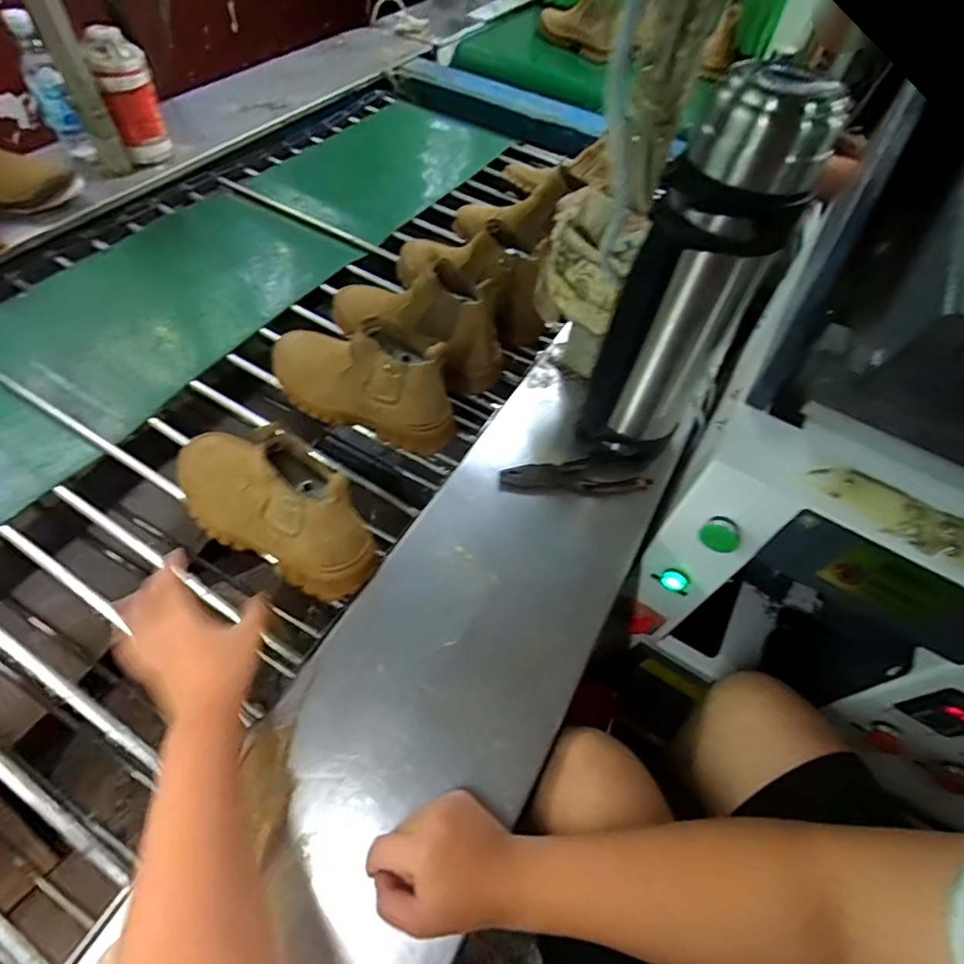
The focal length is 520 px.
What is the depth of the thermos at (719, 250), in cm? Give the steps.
Opposite edges: (802, 68), (593, 450)
True size parallel to the image plane ≈ 42.8 cm
Size in pixels = √((802 − 593)² + (450 − 68)²) = 435 px
Depth = focal length × true size / size in pixels = 520 × 42.8 / 435 = 51.2 cm
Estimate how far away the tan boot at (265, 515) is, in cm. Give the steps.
Opposite edges: (183, 446), (378, 566)
True size parallel to the image plane ≈ 24.2 cm
Size in pixels = √((378 − 183)² + (566 − 446)²) = 229 px
Depth = focal length × true size / size in pixels = 520 × 24.2 / 229 = 55.0 cm
